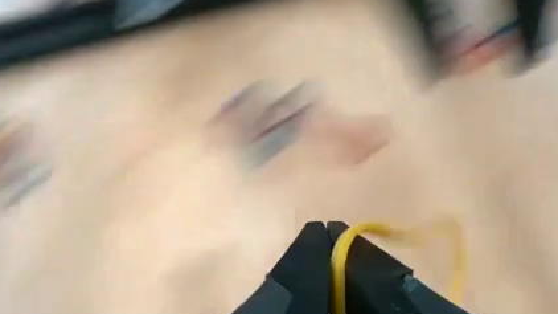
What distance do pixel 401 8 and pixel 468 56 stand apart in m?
0.219

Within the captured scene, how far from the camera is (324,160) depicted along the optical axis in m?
0.334

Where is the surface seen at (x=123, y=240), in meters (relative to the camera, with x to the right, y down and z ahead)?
(-0.117, 0.063, 0.323)

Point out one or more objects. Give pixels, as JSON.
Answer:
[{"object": "yellow rubber band", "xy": [340, 278]}]

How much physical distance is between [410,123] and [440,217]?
3.35 inches

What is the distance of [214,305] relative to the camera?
281 mm

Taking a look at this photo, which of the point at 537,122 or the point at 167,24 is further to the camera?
the point at 167,24

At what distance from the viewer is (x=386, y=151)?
0.329 m

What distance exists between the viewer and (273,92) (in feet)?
1.274

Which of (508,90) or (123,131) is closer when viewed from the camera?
(508,90)

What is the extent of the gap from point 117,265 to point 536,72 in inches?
14.31

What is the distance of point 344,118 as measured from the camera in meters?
0.355

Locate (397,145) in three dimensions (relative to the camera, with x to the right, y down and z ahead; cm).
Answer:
(9.2, -0.9, 33.0)

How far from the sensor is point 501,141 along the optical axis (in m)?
0.316

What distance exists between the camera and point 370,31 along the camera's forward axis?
16.21 inches

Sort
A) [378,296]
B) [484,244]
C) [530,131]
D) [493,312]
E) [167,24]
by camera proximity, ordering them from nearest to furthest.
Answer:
1. [378,296]
2. [493,312]
3. [484,244]
4. [530,131]
5. [167,24]

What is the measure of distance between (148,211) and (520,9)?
0.277 m

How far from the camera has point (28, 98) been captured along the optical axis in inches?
17.48
